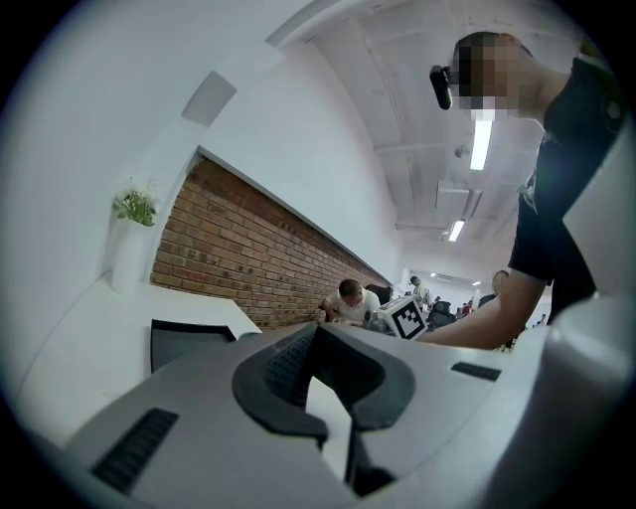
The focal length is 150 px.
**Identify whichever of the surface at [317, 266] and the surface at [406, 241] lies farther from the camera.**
surface at [406, 241]

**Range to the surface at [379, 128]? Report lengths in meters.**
1.59

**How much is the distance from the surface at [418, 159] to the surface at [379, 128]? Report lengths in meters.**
0.91

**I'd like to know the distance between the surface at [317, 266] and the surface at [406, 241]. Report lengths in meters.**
4.26

